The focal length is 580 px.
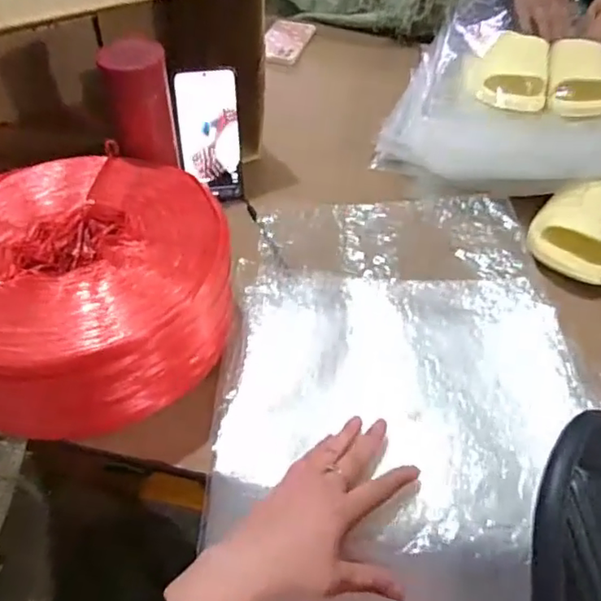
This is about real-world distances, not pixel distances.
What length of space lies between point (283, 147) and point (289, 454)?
482mm

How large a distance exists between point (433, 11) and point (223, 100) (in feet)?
2.034

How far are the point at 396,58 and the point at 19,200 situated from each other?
78.3 centimetres

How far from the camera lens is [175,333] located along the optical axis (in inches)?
19.96

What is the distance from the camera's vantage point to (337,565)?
429 mm

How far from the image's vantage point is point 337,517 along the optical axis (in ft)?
1.463

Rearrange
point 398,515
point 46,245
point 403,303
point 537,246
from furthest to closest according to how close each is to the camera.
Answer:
point 537,246 > point 403,303 > point 46,245 > point 398,515

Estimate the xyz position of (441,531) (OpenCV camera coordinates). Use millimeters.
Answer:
(112, 186, 469)

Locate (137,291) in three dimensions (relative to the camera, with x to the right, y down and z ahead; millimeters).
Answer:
(-141, -8, 490)

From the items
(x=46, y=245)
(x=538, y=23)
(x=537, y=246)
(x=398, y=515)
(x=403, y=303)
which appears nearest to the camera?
(x=398, y=515)

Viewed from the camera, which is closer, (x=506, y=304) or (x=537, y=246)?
(x=506, y=304)

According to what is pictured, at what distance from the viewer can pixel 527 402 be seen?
54.7 cm

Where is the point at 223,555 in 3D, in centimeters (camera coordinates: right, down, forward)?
(-5.6, 18.4, 41.2)

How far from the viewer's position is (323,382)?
0.561 m

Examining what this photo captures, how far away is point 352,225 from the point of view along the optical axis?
2.218ft

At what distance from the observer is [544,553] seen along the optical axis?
1.110 ft

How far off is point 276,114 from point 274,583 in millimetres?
693

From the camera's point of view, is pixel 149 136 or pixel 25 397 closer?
pixel 25 397

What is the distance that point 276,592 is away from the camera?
410 millimetres

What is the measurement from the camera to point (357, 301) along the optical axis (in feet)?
2.023

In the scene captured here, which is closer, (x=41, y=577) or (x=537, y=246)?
(x=41, y=577)

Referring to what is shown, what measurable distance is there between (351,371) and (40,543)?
0.357 metres

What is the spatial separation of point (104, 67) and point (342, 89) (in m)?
0.517
